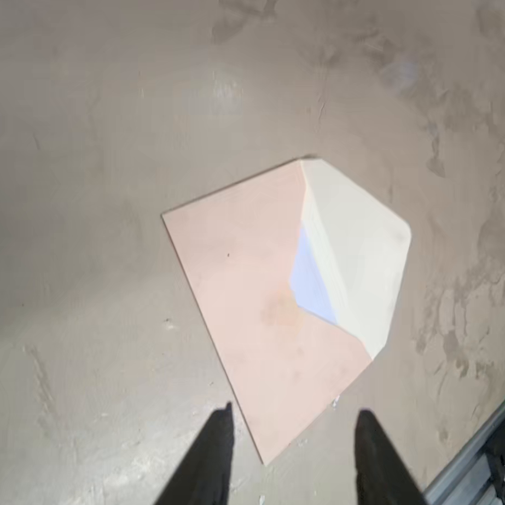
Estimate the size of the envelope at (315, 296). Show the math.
Physical size ≈ 16.3 cm
Edge pixels: (264, 171), (351, 383)
Size in the image = sqrt((351 - 264)^2 + (383 - 171)^2) = 229 px
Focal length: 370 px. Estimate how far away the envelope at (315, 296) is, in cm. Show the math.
Depth = focal length * physical size / size in the image = 370 * 16.3 / 229 = 26.3 cm
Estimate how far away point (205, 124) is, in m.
0.24
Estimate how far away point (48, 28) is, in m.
0.20
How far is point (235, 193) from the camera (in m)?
0.25
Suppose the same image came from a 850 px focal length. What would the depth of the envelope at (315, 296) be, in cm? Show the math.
Depth = focal length * physical size / size in the image = 850 * 16.3 / 229 = 60.5 cm
